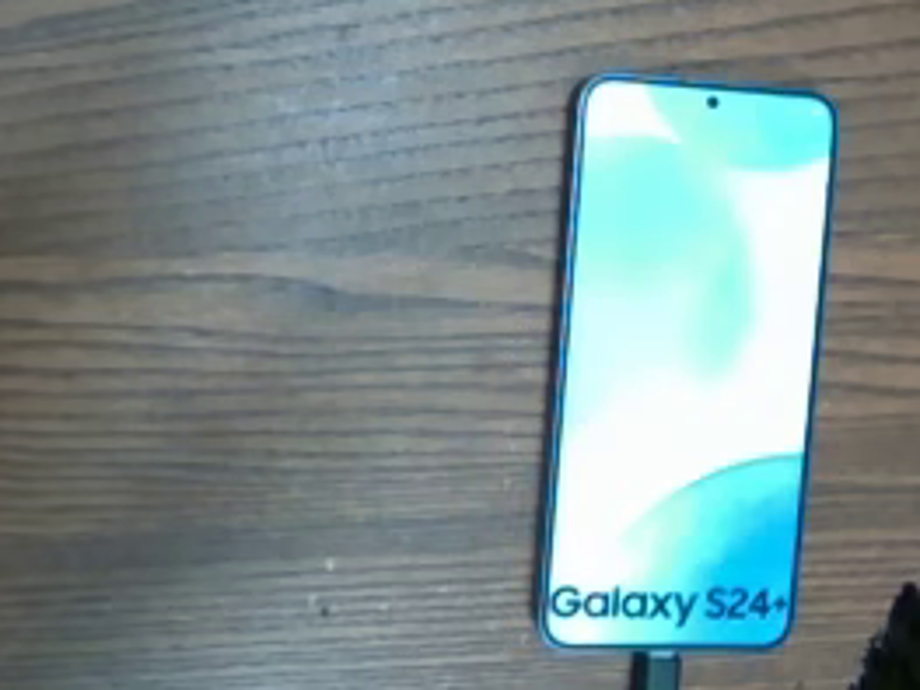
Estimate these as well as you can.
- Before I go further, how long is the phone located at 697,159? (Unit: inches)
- 6.1 in
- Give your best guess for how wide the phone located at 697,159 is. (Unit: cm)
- 7.4 cm
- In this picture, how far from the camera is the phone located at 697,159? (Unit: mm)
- 308 mm
